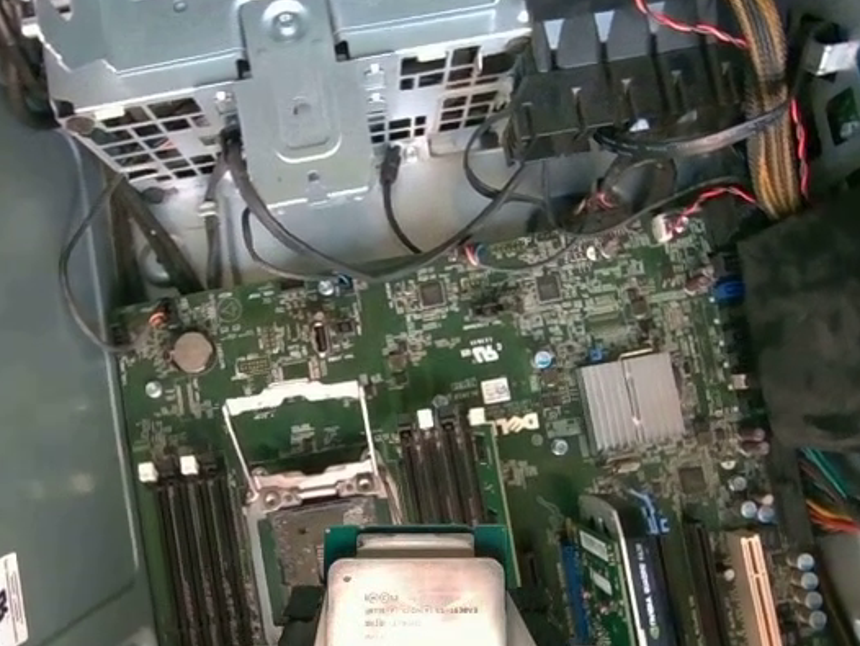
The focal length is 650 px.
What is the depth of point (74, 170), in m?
0.321
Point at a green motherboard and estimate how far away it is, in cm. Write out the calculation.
Pixel: (504, 383)
Opposite edges: (139, 482), (764, 445)
Apparent size = sqrt((764 - 139)^2 + (482 - 445)^2) = 626 px
True size ≈ 29.9 cm
Depth = focal length * true size / apparent size = 650 * 29.9 / 626 = 31.0 cm
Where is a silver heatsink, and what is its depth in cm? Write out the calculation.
Pixel: (631, 396)
Opposite edges: (588, 412), (679, 392)
Apparent size = sqrt((679 - 588)^2 + (412 - 392)^2) = 93 px
True size ≈ 4.5 cm
Depth = focal length * true size / apparent size = 650 * 4.5 / 93 = 31.5 cm
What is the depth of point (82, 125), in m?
0.266
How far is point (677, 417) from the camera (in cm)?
30.9
